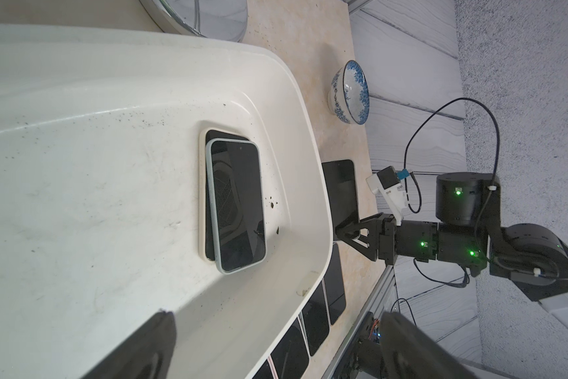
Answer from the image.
Horizontally, the top phone is offset from the gripper to the left.
